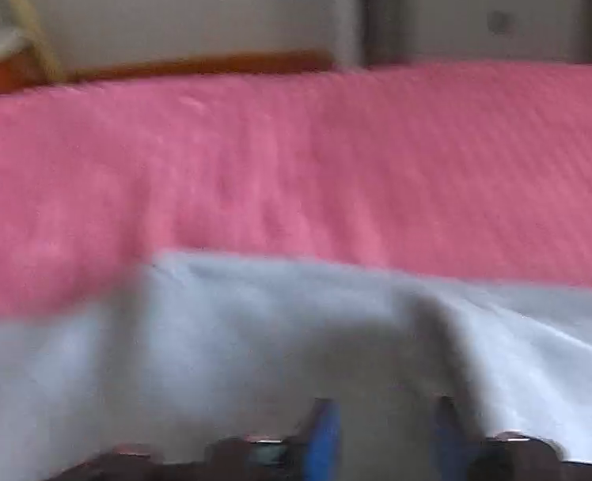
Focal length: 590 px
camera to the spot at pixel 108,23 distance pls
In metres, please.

Approximately 1.959 metres

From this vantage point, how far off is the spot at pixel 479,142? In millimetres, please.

Approximately 388 millimetres

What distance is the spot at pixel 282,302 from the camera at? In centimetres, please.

Approximately 23.7 centimetres

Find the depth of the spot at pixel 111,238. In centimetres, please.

Approximately 32.2 centimetres

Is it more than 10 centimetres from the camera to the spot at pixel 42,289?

Yes

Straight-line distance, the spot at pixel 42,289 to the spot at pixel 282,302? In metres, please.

Approximately 0.143 metres

